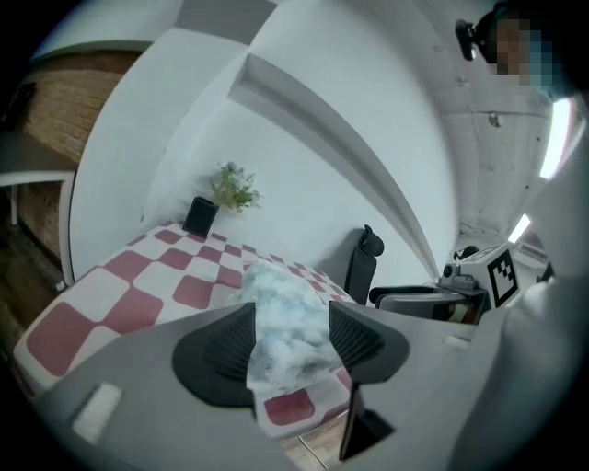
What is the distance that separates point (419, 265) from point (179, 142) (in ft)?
9.525

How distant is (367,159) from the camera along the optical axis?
715 mm

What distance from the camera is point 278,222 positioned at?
27.82 inches

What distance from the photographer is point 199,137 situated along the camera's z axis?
453 mm

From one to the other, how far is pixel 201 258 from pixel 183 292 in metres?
0.148

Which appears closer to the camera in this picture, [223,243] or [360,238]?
[223,243]

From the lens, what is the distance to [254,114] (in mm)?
509

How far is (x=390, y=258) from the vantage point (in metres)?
1.267

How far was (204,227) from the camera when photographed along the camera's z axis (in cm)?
43.6

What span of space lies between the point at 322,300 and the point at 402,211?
3.789ft

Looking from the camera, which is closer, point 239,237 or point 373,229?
point 239,237

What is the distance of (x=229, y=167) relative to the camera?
487 mm

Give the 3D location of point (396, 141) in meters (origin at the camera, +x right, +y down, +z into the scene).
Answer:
(0.622, -0.586, 0.646)

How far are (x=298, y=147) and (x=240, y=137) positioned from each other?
11.15 inches

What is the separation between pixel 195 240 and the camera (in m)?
0.399

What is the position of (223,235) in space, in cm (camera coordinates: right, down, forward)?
(-32.0, -0.1, 57.8)

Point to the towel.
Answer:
(285, 321)

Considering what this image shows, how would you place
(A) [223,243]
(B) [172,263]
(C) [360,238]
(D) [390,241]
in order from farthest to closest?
(D) [390,241] → (C) [360,238] → (A) [223,243] → (B) [172,263]
